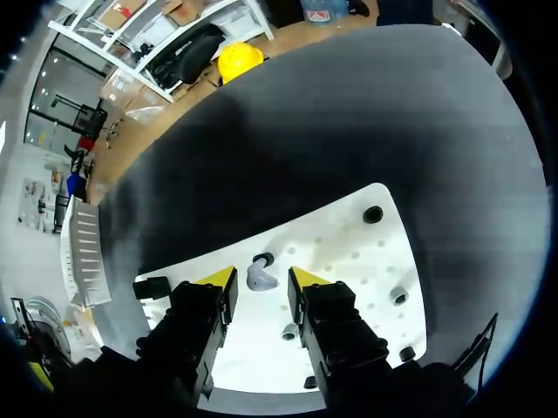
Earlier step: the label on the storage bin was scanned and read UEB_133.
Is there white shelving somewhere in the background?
Yes, at the upper left.

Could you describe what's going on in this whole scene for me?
A two-fingered gripper with yellow inner tips reaches over a white board lying on a dark table, with its open fingers on either side of a small pale grey-lilac object that has a black part at its top. The board has rows of faint round marks and a few dark round pieces near its edges. Behind the table there is a wooden-looking floor, white shelving with boxes, and a bright yellow object.

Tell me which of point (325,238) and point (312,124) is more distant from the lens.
Farther: point (312,124)

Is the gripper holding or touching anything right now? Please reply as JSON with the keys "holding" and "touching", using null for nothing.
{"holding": null, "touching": null}

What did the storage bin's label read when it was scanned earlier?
The storage bin's label read UEB_133.

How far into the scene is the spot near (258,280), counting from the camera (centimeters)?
Around 10.1 centimetres.

